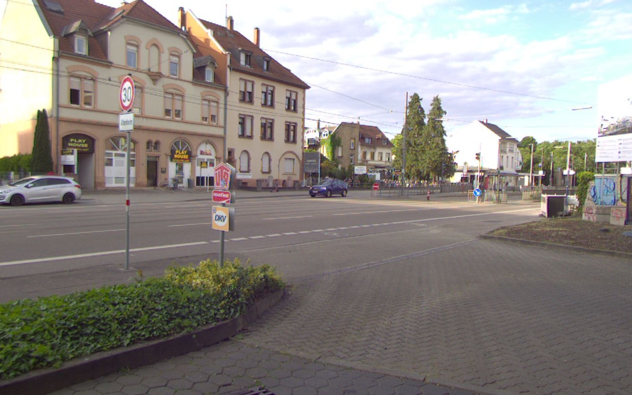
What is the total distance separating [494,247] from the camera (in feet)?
39.0

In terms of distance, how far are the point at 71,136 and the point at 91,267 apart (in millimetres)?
28924

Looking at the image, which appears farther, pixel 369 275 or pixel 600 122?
pixel 600 122

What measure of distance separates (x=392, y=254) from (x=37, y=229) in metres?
9.55

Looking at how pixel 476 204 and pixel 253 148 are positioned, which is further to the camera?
pixel 253 148

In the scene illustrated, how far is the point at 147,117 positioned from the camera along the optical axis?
123 ft

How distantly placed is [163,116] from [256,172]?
1221cm

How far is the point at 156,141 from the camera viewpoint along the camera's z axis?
1516 inches

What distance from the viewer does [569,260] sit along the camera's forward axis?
32.0 feet

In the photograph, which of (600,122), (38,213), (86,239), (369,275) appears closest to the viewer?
(369,275)

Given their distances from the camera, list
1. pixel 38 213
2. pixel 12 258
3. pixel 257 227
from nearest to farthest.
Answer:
pixel 12 258
pixel 257 227
pixel 38 213

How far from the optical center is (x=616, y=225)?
1502 cm

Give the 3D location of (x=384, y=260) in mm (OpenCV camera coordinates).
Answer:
(1411, 1265, 9933)

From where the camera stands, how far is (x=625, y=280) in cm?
779

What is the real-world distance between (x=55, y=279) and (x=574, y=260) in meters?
9.40

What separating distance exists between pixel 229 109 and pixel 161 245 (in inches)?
1381

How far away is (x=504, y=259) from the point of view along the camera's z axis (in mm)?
9848

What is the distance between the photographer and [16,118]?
34.5 meters

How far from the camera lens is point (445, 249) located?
37.6 feet

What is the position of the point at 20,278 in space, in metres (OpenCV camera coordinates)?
(-4.60, 1.21, 7.00)

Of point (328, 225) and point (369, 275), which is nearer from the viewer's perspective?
point (369, 275)

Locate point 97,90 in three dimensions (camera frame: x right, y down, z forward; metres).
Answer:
(-16.30, -7.65, 33.90)

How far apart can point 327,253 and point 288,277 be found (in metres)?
2.41
